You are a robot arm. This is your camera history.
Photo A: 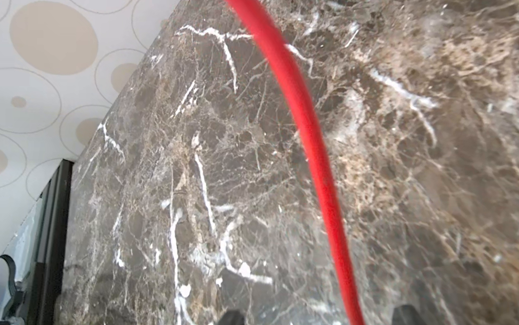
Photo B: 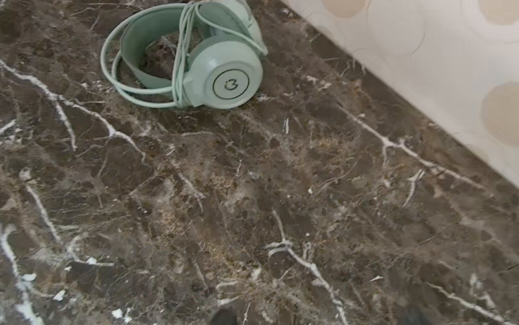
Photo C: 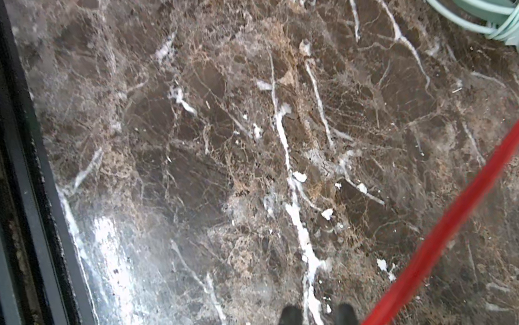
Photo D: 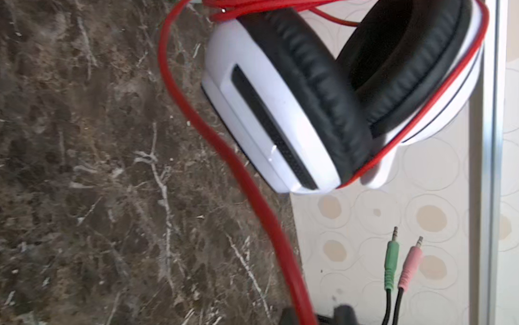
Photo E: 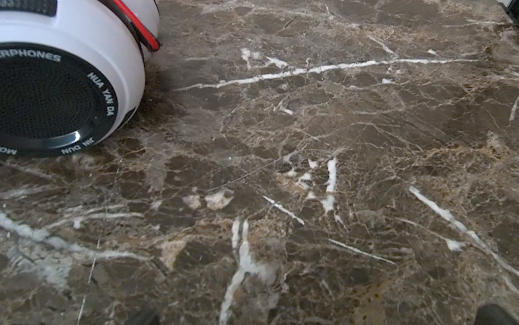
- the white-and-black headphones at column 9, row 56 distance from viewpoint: 6 inches
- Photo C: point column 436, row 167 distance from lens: 11 inches
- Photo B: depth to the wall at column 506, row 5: 13 inches
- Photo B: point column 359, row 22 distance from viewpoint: 20 inches
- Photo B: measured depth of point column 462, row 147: 19 inches
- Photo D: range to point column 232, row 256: 24 inches
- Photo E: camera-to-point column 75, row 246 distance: 8 inches
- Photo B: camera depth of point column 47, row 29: 22 inches
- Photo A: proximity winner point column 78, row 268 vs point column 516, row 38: Point column 516, row 38
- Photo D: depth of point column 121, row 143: 16 inches
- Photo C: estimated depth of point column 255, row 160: 11 inches
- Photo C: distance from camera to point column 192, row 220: 11 inches
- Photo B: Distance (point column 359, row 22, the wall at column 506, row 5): 9 inches
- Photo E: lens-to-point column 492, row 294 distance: 6 inches
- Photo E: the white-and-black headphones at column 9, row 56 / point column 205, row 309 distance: 5 inches
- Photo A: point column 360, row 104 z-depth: 7 inches
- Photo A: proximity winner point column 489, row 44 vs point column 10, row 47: Point column 489, row 44
